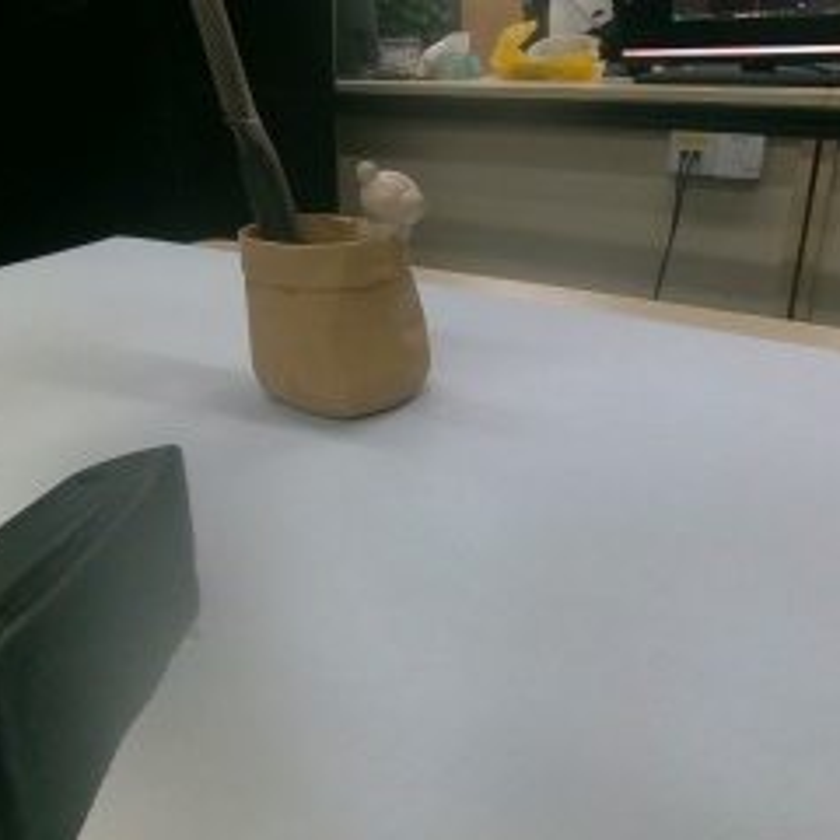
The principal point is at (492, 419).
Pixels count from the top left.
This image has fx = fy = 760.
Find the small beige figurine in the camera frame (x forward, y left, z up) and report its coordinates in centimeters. (32.4, 4.2, 9.3)
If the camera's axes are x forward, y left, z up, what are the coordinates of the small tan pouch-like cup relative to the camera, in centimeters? (32.1, 6.5, 4.0)
